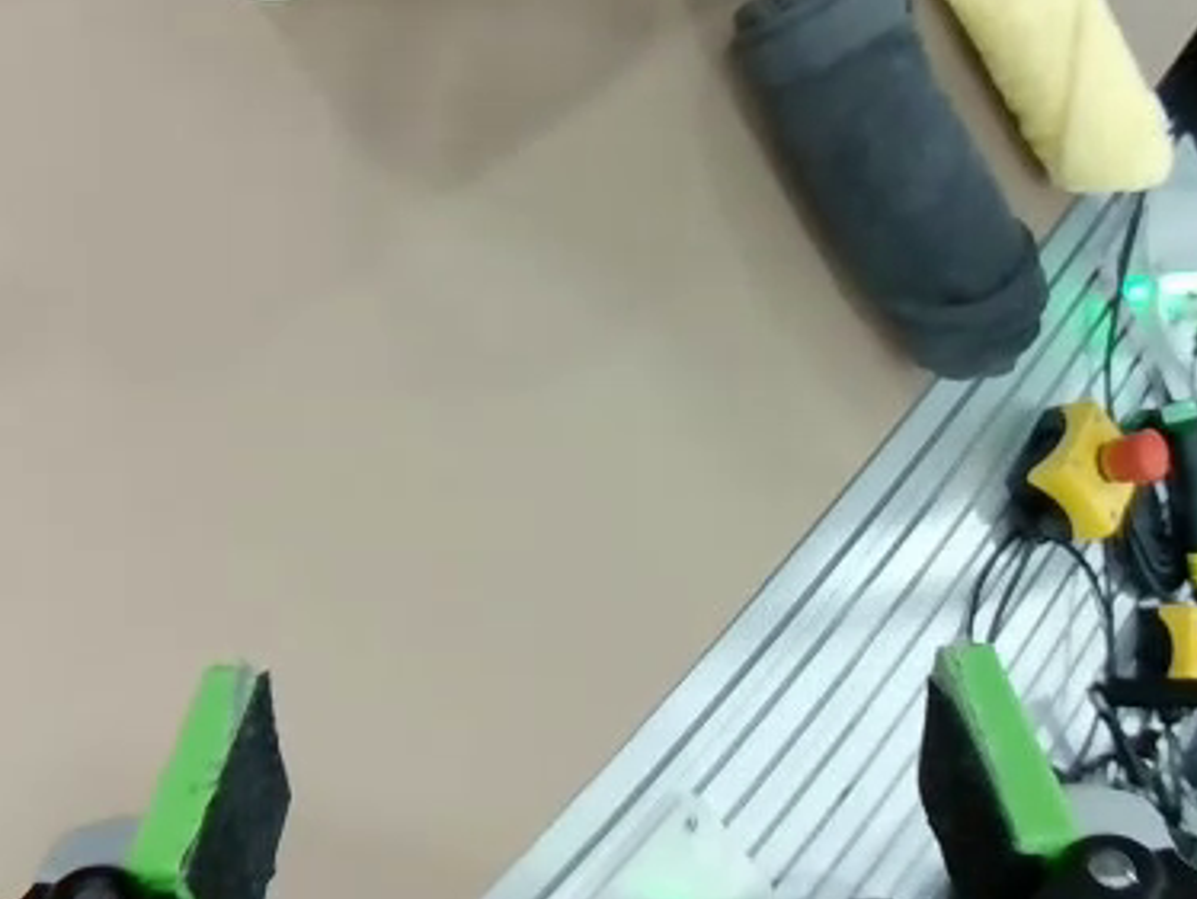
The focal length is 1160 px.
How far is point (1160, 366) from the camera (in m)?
0.922
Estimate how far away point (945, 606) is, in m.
0.760
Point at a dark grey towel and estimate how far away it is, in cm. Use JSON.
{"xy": [875, 139], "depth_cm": 48.8}
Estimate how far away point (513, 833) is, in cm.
41.7
